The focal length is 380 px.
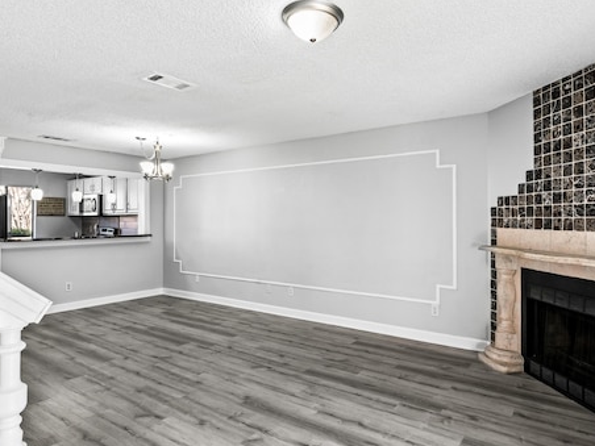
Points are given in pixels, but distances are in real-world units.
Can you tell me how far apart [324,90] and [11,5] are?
2061 mm

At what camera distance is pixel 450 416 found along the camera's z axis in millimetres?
2608

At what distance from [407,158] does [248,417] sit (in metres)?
3.10

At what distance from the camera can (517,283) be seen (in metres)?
3.37

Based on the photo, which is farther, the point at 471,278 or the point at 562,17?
the point at 471,278

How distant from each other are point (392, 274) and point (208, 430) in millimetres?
2624

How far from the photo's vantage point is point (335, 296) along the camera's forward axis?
4.99 metres

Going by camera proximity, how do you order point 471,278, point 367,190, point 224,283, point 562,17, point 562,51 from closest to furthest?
point 562,17 < point 562,51 < point 471,278 < point 367,190 < point 224,283

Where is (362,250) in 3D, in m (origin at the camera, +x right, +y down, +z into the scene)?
(0.83, 0.34, 4.72)

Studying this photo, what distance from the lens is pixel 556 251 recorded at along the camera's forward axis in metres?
2.89

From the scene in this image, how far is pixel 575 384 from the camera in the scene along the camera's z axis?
107 inches

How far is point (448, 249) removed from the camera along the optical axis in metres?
4.05

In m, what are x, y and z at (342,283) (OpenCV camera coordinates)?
(0.60, 0.77, 4.90)

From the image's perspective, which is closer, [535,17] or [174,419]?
[535,17]

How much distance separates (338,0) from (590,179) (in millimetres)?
2197

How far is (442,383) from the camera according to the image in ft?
10.3

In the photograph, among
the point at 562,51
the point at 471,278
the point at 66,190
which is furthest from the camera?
the point at 66,190

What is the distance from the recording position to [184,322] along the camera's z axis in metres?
5.30

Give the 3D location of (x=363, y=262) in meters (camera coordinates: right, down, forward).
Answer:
(0.84, 0.49, 4.71)

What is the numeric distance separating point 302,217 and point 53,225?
22.9 feet

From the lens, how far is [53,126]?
4.84 m

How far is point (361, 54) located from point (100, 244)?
18.2 ft

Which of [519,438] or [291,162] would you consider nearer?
[519,438]
